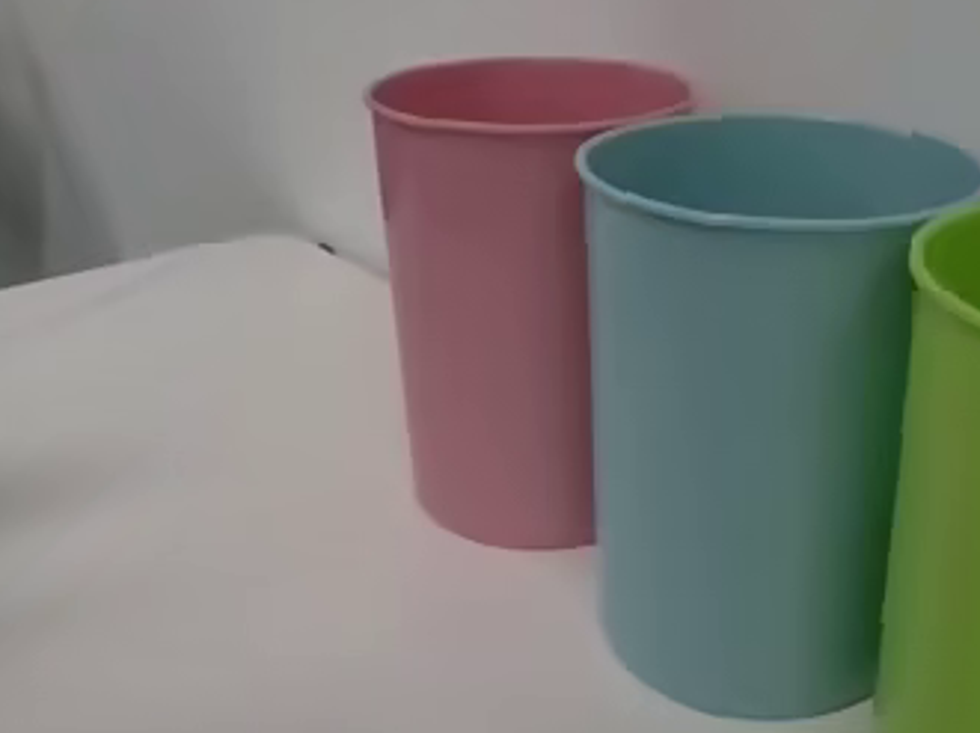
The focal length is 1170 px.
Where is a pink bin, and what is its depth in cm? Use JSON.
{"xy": [479, 191], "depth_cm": 51.6}
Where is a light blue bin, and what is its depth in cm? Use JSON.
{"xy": [749, 330], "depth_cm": 41.1}
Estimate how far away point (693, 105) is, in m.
0.620
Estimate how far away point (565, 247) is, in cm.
52.7
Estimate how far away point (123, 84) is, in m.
1.216
